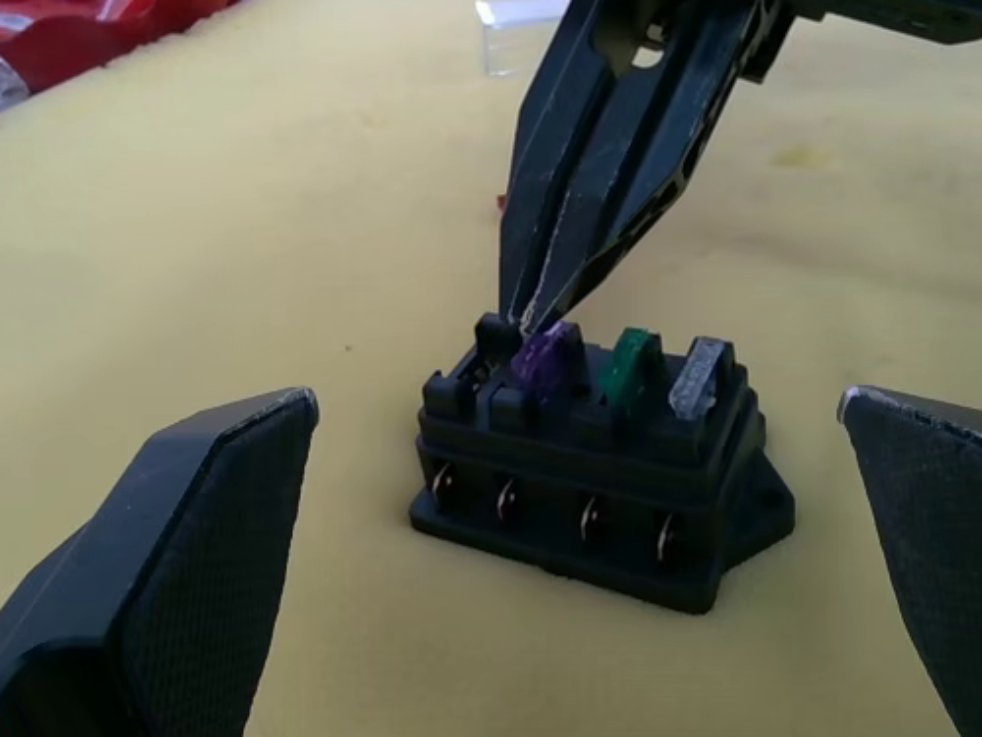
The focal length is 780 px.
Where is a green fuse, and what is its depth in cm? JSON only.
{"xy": [637, 352], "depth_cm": 14.5}
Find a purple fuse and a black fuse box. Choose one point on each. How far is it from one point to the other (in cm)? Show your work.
Purple fuse: at (541, 362), depth ≈ 15.0 cm
Black fuse box: at (580, 480), depth ≈ 14.6 cm
Difference in the image plane ≈ 2.3 cm
Depth difference = 15.0 − 14.6 = 0.4 cm
Total distance = √(difference in the image plane² + depth difference²) = √(2.3² + 0.4²) = 2.3 cm
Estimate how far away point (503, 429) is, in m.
0.149
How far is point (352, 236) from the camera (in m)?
0.254
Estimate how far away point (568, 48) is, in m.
0.153
